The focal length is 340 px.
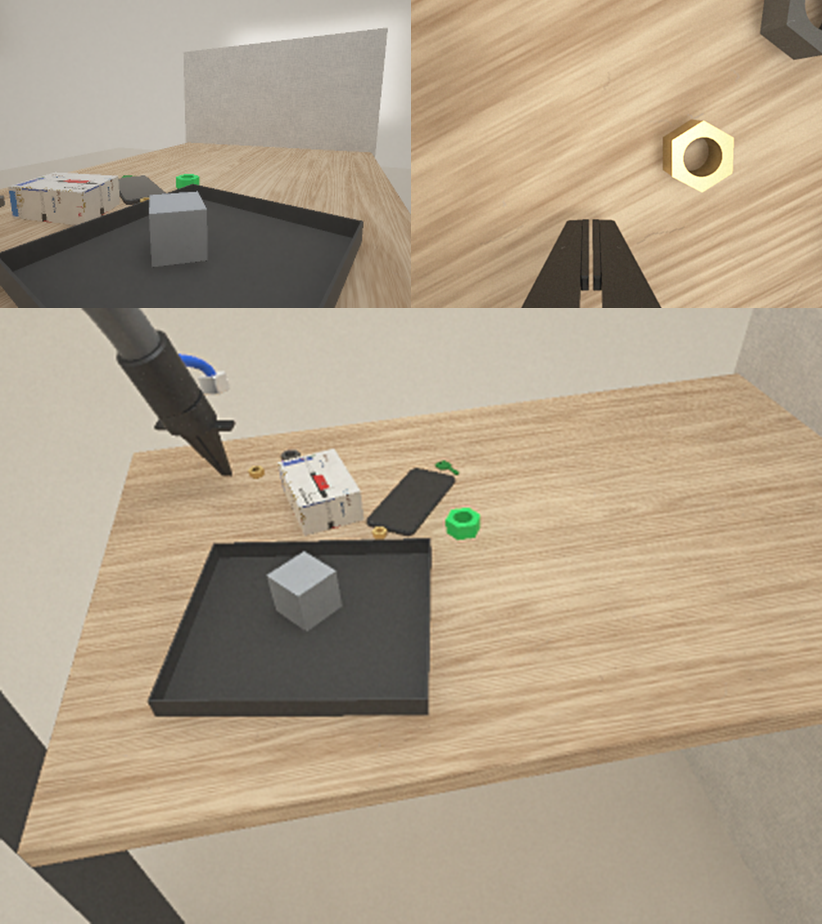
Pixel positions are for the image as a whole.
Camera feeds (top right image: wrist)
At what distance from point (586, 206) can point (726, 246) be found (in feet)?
0.17

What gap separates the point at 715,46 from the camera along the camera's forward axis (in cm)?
11.4

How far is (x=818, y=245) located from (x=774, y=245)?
1.7 cm

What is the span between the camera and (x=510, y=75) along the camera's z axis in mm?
105

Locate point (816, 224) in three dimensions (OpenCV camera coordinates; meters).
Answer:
(0.072, 0.026, 0.130)

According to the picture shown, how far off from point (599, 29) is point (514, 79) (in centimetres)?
3.1

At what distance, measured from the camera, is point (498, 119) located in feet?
0.35

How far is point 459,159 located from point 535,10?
0.05 m

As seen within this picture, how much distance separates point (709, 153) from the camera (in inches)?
4.66

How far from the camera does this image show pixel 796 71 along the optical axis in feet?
0.39

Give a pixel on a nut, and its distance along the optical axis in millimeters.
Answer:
(715,158), 114 millimeters

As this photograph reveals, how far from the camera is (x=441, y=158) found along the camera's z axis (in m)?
0.10

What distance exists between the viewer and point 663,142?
4.54 inches

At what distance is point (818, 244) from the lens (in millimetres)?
132

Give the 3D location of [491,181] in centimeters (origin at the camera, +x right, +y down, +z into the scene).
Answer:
(-4.0, 0.9, 10.9)
